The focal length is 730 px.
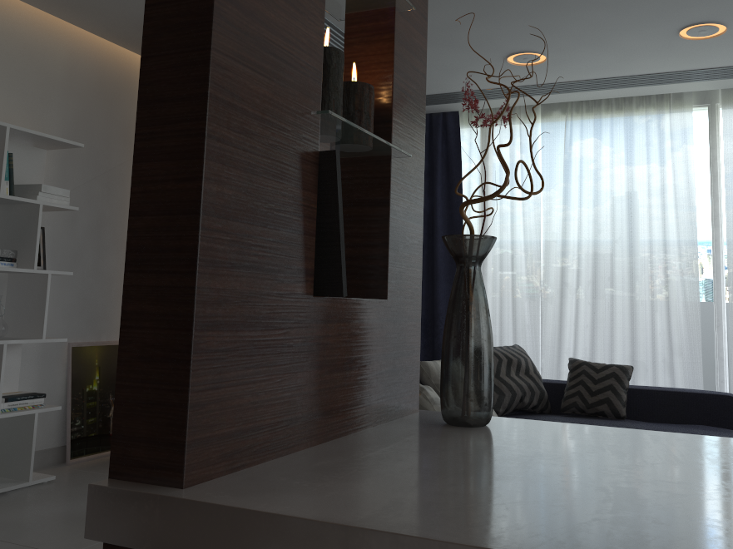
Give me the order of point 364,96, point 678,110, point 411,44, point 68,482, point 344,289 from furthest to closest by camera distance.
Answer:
point 678,110, point 68,482, point 411,44, point 364,96, point 344,289

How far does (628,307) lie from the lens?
5.32 metres

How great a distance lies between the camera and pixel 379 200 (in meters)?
1.36

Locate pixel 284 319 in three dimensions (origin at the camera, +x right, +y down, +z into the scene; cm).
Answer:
(-11, 6, 103)

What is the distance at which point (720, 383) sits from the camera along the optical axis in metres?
5.12

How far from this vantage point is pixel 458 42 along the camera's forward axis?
14.1 ft

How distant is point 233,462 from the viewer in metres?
0.93

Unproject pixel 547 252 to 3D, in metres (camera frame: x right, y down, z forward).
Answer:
(1.38, -0.17, 5.58)

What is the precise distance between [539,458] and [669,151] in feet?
15.7

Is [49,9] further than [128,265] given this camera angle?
Yes

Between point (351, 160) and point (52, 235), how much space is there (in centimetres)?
345

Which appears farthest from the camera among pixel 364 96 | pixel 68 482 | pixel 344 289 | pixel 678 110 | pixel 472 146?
pixel 472 146

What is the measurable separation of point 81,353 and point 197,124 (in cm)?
404

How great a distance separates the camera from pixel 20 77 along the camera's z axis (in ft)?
13.4

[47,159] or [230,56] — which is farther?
[47,159]

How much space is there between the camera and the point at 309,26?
1.08 meters

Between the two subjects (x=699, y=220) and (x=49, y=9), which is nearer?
(x=49, y=9)

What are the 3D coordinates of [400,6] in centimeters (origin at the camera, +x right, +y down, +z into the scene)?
(7, -51, 137)

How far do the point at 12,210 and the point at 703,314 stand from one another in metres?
4.50

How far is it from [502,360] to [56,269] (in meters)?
2.76

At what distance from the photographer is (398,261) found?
1394 millimetres

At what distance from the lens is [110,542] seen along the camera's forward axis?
0.84 metres

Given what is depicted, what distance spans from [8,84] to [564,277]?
153 inches
